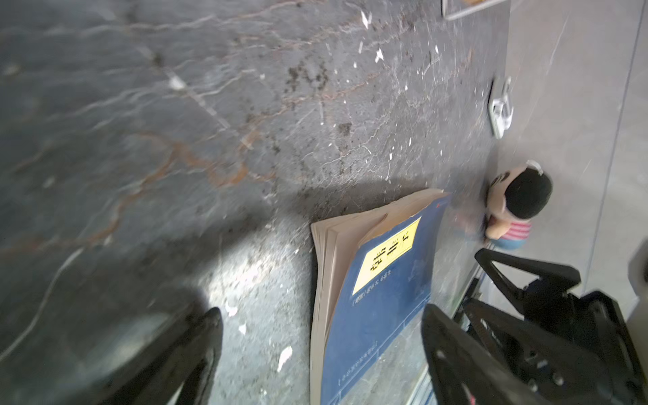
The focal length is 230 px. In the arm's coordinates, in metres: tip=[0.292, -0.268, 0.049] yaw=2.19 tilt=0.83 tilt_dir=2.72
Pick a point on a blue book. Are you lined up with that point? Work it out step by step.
Blue book: pixel (374, 248)
Where the gripper would land if lowered straight down: (271, 289)
Error right in the picture ≈ 0.056 m
Error up in the picture ≈ 0.015 m
Picture right, in the arm's axes = (cos(yaw), sin(yaw)) = (cos(2.19), sin(2.19)) = (-0.580, 0.814)
Picture up, in the arm's axes = (-sin(yaw), cos(yaw)) = (-0.814, -0.580)
Move = error right * picture right + error up * picture up = 0.056 * (-0.580, 0.814) + 0.015 * (-0.814, -0.580) = (-0.045, 0.037) m
Goal = tip + move = (0.292, -0.268) + (-0.045, 0.037) = (0.247, -0.231) m
Length of the move = sqrt((-0.045)^2 + 0.037^2) = 0.058 m
Lined up (within 0.02 m)? 0.058 >= 0.02, so no
